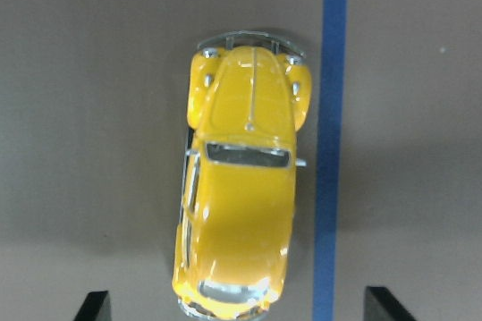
### How far off are the gripper fingertips from the yellow toy car at pixel (x=249, y=77) (inches)? Number only.
3.4

